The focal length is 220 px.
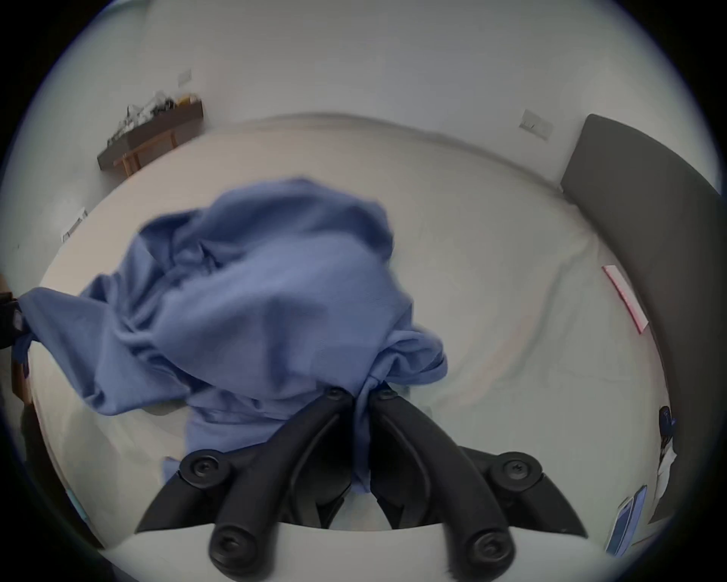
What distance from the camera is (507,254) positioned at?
0.882 ft

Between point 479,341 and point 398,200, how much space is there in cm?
24.2

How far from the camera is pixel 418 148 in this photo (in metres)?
0.559

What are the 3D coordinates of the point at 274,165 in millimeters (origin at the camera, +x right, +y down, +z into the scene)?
(-194, -275, 391)

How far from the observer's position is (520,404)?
141 mm

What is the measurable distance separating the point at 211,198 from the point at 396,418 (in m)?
0.421

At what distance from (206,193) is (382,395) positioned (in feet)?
1.465

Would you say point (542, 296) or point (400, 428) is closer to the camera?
point (400, 428)

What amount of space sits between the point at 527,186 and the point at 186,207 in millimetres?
959

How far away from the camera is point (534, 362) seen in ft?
0.547

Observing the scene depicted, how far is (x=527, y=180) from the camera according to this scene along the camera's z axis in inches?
24.15

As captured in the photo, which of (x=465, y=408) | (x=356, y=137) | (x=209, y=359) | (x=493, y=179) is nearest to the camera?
(x=209, y=359)

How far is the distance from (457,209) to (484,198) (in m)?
0.123

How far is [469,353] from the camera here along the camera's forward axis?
172 millimetres

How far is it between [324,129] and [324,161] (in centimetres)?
41.6

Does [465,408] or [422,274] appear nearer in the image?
[465,408]

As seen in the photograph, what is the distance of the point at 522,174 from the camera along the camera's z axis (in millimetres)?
664

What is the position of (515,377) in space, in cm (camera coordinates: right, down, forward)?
(14.1, 8.0, 15.7)

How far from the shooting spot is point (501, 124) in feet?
2.245

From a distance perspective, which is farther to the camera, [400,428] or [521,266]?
[521,266]

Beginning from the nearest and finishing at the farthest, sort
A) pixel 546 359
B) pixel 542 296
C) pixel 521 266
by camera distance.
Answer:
pixel 546 359
pixel 542 296
pixel 521 266

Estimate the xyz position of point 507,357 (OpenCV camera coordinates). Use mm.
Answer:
(138, 63, 170)

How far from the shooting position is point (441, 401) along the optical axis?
5.75 inches
